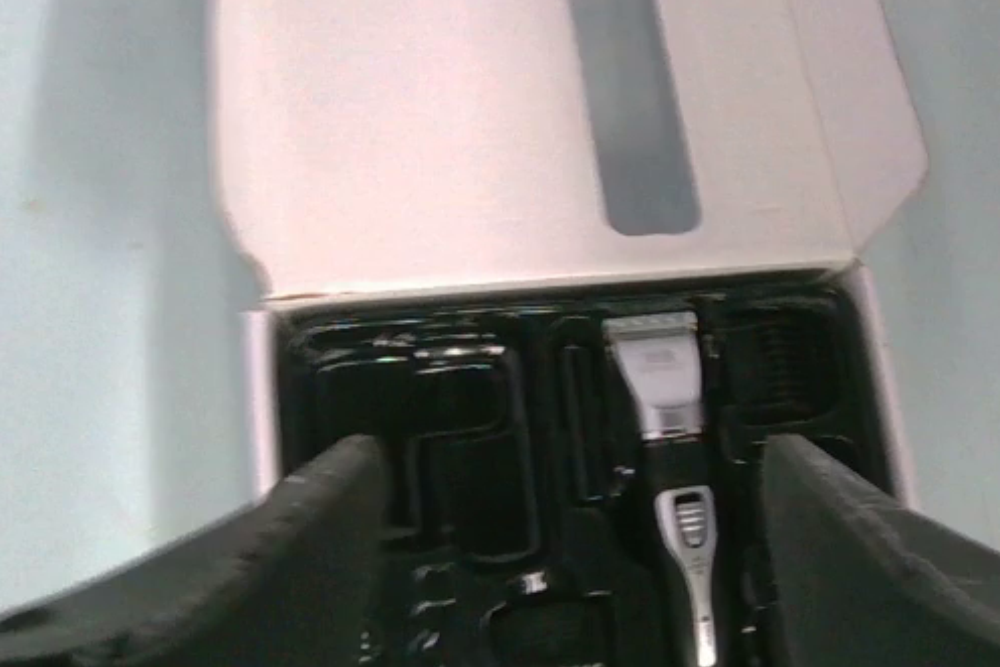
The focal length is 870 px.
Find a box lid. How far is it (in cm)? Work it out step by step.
Location: (410, 184)
Edges: (215, 81), (896, 65)
Span in pixels = sqrt((896 - 215)^2 + (81 - 65)^2) = 681 px
Real span ≈ 29.0 cm
Distance = focal length * real span / span in pixels = 870 * 29.0 / 681 = 37.0 cm
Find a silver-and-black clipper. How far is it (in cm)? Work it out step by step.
Location: (652, 341)
Edges: (647, 315), (724, 653)
Span in pixels = sqrt((724 - 647)^2 + (653 - 315)^2) = 347 px
Real span ≈ 15.0 cm
Distance = focal length * real span / span in pixels = 870 * 15.0 / 347 = 37.6 cm
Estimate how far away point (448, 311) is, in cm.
36.8
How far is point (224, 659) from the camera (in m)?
0.081
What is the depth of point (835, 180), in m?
0.411
